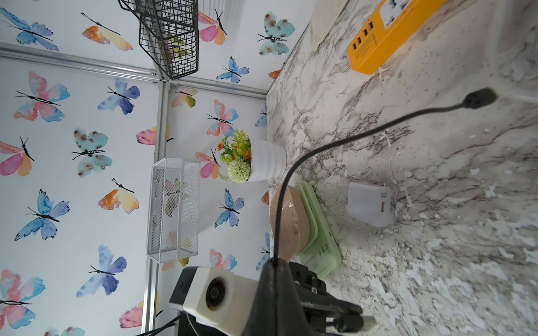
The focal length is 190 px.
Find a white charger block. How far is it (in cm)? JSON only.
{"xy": [368, 198], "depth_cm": 25.9}
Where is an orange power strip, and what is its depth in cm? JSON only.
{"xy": [396, 19], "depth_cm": 22.2}
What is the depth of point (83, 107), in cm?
62.5
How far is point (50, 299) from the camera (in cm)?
54.2
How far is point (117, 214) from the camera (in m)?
0.62
